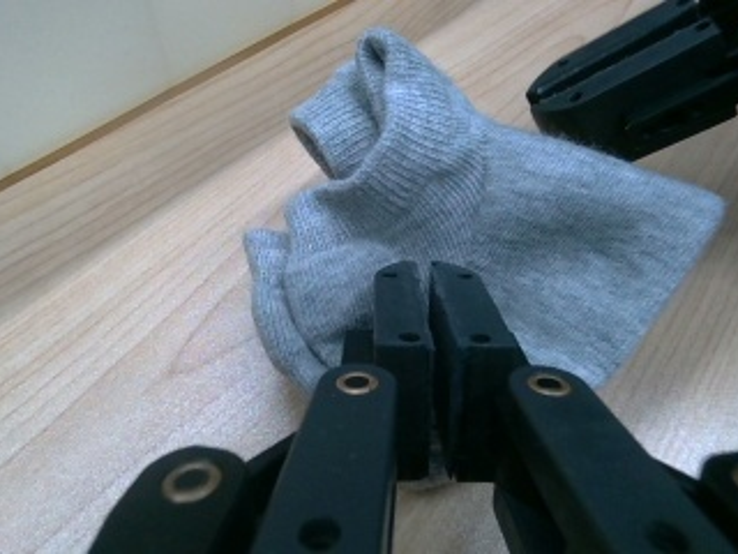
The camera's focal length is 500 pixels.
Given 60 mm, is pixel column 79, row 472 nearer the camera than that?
nope
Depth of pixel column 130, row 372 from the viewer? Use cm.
11.6
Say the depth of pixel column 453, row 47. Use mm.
198
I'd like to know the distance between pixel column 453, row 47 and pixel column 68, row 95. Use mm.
138
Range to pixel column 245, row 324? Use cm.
12.4
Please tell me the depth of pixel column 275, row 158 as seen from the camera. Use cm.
15.9
